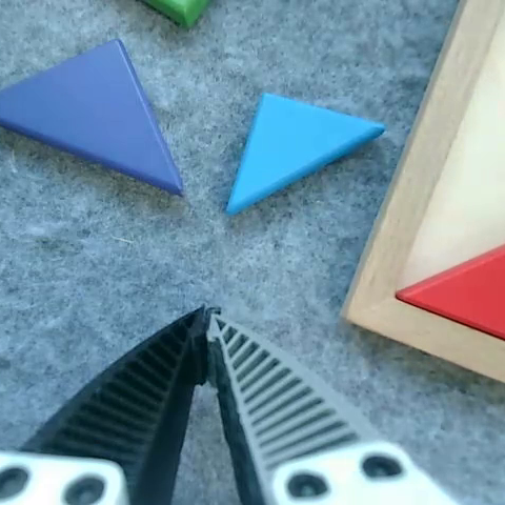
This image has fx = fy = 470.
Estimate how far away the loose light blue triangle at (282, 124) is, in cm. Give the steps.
True span ≈ 2.4 cm
Opposite edges: (266, 93), (308, 174)
Span in the image = √((308 − 266)² + (174 − 93)²) = 91 px
Depth = focal length × true span ÷ span in the image = 470 × 2.4 ÷ 91 = 12.4 cm
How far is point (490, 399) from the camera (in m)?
0.127
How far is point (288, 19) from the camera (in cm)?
13.8
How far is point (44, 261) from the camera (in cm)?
13.7
